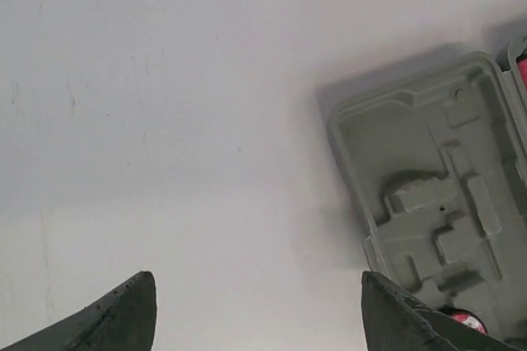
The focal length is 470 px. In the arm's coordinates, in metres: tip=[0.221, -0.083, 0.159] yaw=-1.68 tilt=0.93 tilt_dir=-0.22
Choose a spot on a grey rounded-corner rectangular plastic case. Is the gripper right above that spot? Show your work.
Grey rounded-corner rectangular plastic case: at (462, 200)
Spot straight below the gripper: (226, 265)
Error right in the picture ≈ 0.156 m
Error up in the picture ≈ 0.041 m
Picture right, in the arm's axes = (cos(yaw), sin(yaw)) = (cos(-1.68), sin(-1.68)) = (-0.109, -0.994)
Picture up, in the arm's axes = (-sin(yaw), cos(yaw)) = (0.994, -0.109)
Move = error right × picture right + error up × picture up = 0.156 × (-0.109, -0.994) + 0.041 × (0.994, -0.109) = (0.024, -0.160) m
Goal = tip + move = (0.221, -0.083) + (0.024, -0.160) = (0.245, -0.243) m
Distance to move = √(0.024² + (-0.160)²) = 0.162 m
Lined up (within 0.02 m)? 0.162 ≥ 0.02, so no
